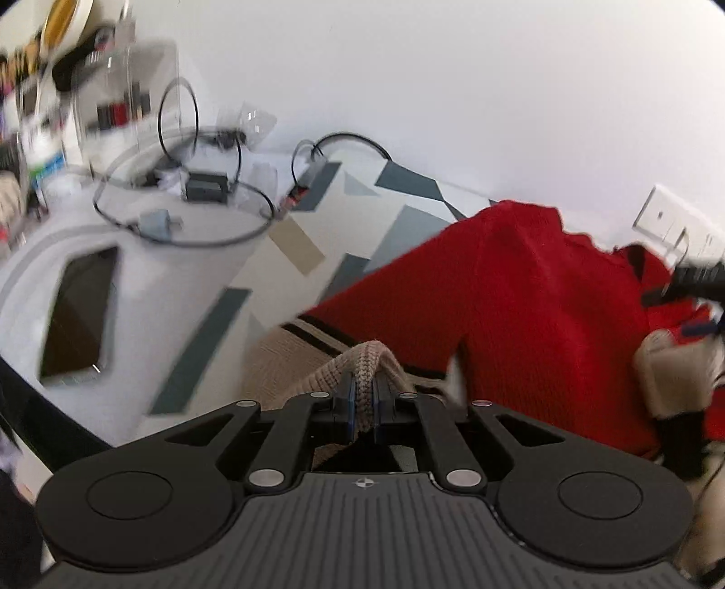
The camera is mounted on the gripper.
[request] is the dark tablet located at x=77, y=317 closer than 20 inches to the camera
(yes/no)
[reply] yes
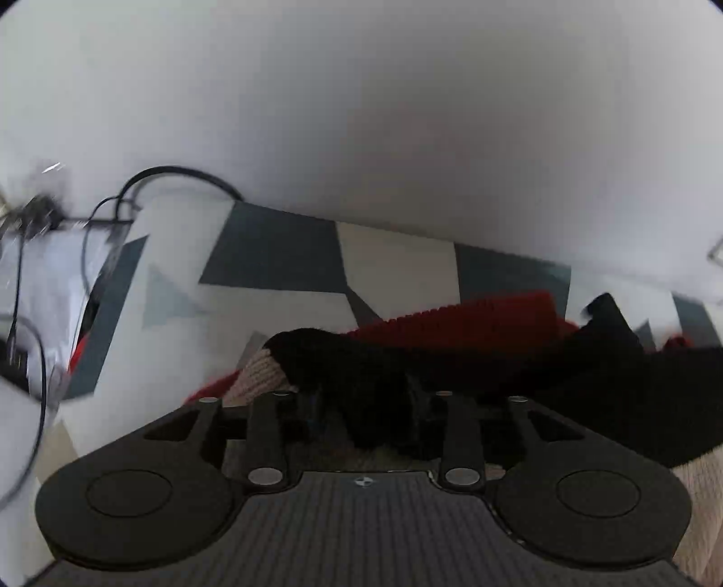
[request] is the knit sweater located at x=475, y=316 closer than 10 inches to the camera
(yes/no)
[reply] yes
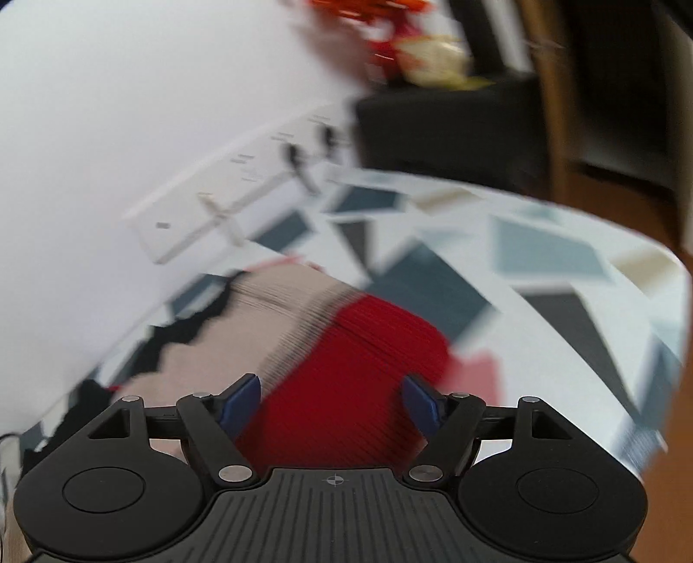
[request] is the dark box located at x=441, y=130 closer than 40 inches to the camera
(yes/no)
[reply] yes
